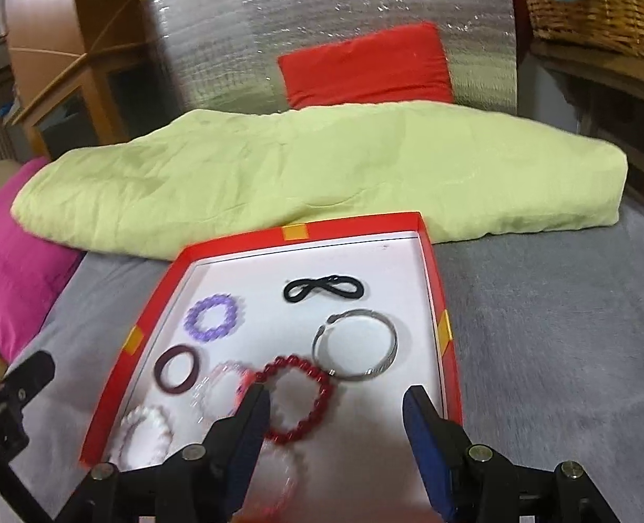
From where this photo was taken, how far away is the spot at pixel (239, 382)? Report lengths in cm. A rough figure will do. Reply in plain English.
Estimated at 22 cm.

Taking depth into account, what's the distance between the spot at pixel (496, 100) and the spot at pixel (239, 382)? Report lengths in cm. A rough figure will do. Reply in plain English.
They're about 87 cm apart.

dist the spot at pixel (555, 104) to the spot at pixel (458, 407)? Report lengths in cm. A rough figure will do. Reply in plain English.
They're about 97 cm apart.

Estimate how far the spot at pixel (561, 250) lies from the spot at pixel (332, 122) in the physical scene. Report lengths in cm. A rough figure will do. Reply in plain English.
Best guess: 34 cm.

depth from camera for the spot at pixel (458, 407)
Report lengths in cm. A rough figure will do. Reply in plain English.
The depth is 15 cm.

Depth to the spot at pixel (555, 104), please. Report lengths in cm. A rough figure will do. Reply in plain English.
The depth is 68 cm.

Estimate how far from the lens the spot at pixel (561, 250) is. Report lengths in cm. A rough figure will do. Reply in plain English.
Looks like 28 cm.

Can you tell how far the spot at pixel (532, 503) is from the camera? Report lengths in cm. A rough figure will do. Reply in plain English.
I'd say 5 cm.

